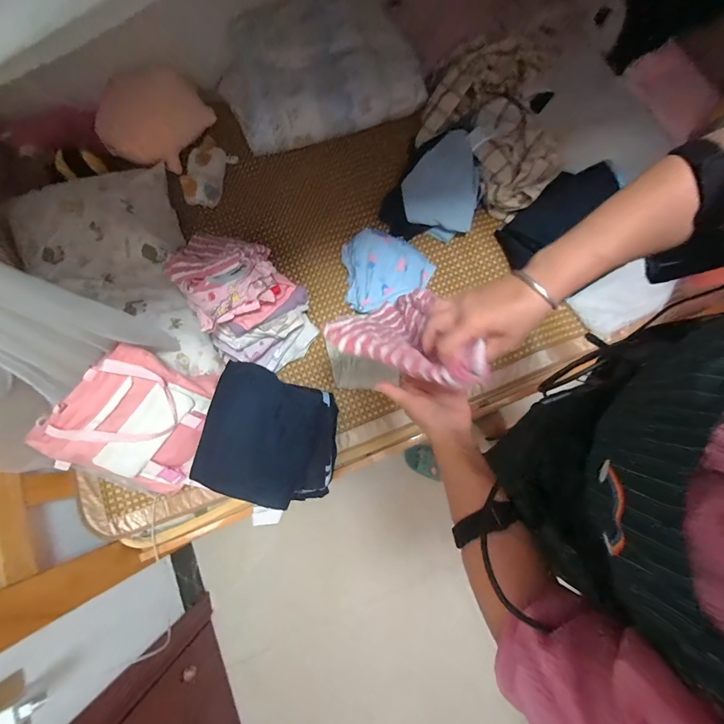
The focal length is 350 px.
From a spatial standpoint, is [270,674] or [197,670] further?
[270,674]

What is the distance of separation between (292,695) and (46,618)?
92.9 cm

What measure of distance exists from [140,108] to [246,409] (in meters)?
0.967

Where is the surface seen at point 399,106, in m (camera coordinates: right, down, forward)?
(0.109, -0.738, 0.996)

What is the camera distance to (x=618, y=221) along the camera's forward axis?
0.994ft

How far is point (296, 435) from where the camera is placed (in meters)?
0.635

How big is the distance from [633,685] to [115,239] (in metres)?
1.104

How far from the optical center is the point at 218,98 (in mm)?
1040

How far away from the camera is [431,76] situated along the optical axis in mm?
1024

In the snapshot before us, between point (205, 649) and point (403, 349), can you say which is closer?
point (403, 349)

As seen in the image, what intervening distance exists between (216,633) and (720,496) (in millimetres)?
1378

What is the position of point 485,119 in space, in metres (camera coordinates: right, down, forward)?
(0.334, -0.653, 0.931)

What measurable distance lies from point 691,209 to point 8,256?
1222 millimetres

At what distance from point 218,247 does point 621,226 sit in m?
0.714

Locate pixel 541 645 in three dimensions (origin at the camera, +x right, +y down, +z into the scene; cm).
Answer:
(12.6, 19.9, 24.3)

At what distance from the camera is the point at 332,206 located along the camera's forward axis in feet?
3.317

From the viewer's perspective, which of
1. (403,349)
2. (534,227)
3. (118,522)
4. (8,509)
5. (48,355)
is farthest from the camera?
(534,227)

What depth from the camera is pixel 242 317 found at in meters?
0.738

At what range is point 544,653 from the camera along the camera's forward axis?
9.40 inches

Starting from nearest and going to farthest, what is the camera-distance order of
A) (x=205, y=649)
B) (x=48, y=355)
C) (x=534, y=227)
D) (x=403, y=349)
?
(x=403, y=349)
(x=48, y=355)
(x=534, y=227)
(x=205, y=649)

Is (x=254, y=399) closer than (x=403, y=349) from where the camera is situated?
No

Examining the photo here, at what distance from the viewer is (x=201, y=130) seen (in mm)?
1033

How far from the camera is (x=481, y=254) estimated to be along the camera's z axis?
0.956m
